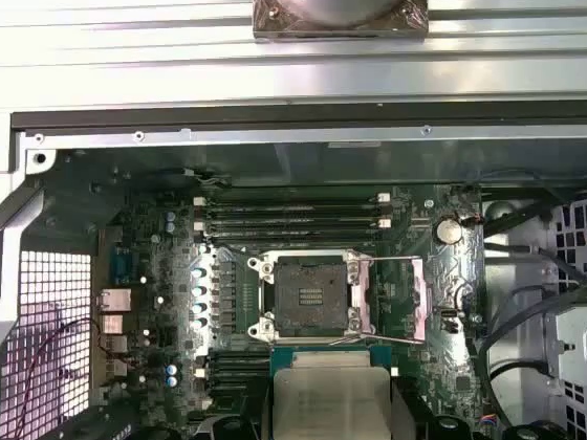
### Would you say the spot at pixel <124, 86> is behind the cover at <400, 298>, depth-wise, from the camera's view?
No

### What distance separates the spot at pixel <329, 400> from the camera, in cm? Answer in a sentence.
The camera is separated from the spot at pixel <329, 400> by 15.2 centimeters.

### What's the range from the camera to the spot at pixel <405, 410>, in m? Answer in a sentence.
The camera sees the spot at pixel <405, 410> at a depth of 0.128 meters.

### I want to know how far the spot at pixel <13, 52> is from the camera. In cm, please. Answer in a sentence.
The z-distance from the camera to the spot at pixel <13, 52> is 20.9 centimeters.

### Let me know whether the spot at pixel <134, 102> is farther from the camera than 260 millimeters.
No

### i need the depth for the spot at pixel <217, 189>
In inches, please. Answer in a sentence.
The spot at pixel <217, 189> lies at roughly 13.7 inches from the camera.

